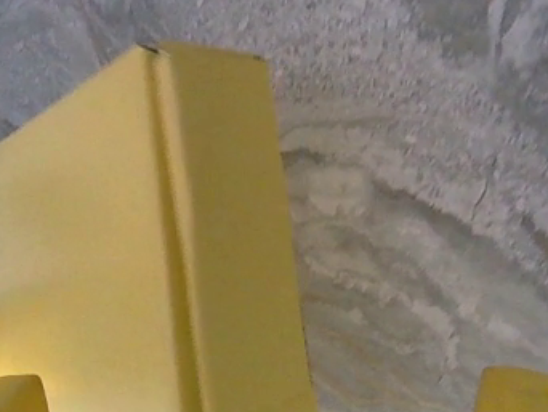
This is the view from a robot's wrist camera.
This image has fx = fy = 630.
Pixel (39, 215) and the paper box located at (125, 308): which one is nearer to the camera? Should be the paper box located at (125, 308).
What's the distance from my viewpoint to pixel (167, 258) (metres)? Around 0.128 metres.
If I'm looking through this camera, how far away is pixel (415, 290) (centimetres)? Looks like 16.7 centimetres.
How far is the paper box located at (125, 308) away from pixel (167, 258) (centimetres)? Roughly 2.6 centimetres.
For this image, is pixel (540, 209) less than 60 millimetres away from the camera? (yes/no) No
